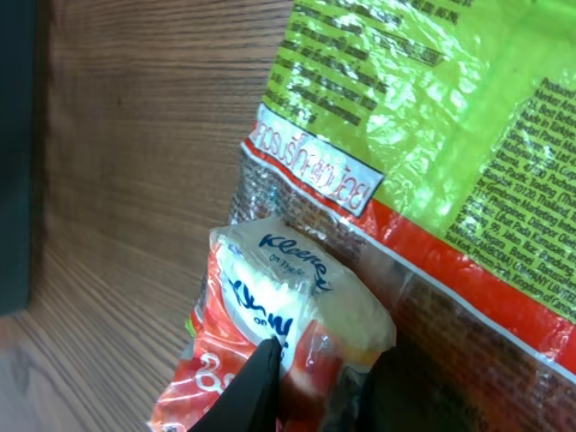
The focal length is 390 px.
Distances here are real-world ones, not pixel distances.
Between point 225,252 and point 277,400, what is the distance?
38mm

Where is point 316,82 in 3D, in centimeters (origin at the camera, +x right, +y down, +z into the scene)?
(0.8, -3.6, 10.5)

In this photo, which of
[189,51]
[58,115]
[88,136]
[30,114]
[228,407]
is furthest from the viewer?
[30,114]

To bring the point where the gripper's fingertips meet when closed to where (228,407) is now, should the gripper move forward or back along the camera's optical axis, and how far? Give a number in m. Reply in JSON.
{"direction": "back", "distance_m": 0.032}

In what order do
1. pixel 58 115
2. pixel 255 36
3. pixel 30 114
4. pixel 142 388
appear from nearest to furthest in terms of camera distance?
pixel 255 36, pixel 142 388, pixel 58 115, pixel 30 114

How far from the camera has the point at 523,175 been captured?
0.076 meters

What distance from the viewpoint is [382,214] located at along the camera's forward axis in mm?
93

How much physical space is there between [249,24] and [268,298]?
0.363 feet

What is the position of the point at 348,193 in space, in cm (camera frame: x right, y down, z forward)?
(1.6, -0.6, 9.8)

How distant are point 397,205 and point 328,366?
0.039 m

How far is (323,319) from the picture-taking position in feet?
0.263

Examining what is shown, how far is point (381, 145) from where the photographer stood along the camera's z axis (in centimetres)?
9.3

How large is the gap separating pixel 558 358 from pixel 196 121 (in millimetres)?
155

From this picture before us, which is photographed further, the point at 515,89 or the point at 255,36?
the point at 255,36

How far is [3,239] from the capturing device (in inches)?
11.73

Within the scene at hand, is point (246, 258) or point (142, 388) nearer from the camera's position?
point (246, 258)

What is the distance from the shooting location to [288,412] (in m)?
0.086

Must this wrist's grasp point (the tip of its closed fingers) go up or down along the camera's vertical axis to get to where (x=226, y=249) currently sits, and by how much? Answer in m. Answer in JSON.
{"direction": "up", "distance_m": 0.026}

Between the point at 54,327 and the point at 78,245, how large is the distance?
0.079 m

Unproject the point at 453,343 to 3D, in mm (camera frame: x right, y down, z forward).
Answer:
(37, 29, 85)

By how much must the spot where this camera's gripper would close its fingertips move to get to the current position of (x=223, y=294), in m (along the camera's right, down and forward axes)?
(-0.024, -0.014, 0.009)

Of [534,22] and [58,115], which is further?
[58,115]

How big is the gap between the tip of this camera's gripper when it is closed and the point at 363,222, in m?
0.035

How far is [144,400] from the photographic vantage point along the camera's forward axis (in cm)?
21.8

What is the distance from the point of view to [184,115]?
0.590 ft

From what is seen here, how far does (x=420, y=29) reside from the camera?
8.7 cm
